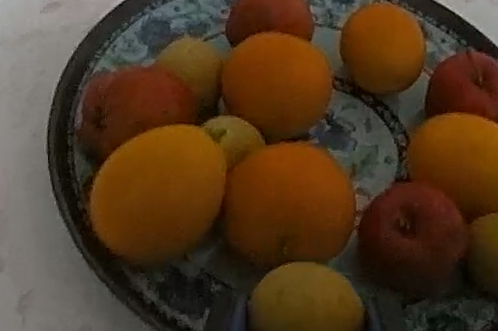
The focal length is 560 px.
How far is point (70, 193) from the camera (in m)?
0.14
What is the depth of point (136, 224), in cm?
12.9
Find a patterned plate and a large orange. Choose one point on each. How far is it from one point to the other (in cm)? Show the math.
Patterned plate: pixel (366, 133), depth: about 19.5 cm
Large orange: pixel (290, 198), depth: about 13.5 cm
Gap across the image: about 3.2 cm
Depth gap = 19.5 - 13.5 = 6.0 cm
Distance = sqrt(gap across the image^2 + depth gap^2) = sqrt(3.2^2 + 6.0^2) = 6.8 cm
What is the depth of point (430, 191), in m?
0.15
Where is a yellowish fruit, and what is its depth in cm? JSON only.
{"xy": [305, 313], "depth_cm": 11.2}
